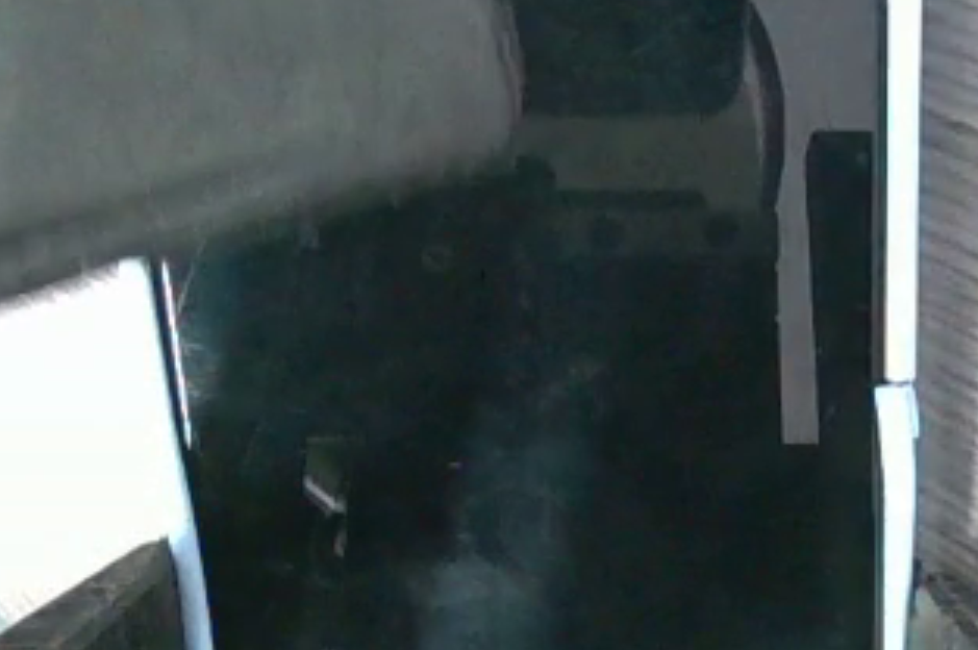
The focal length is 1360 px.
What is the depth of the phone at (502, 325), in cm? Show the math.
True size ≈ 7.0 cm
Edge pixels: (167, 325), (910, 325)
Size in the image = 910 − 167 = 743 px
Distance = focal length × true size ÷ size in the image = 1360 × 7.0 ÷ 743 = 12.8 cm
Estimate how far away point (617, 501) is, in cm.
13.2
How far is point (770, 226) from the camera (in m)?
0.123
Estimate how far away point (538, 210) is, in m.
0.123
